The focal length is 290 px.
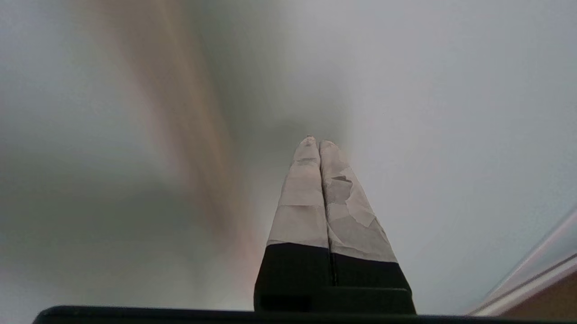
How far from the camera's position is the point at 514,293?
0.869m
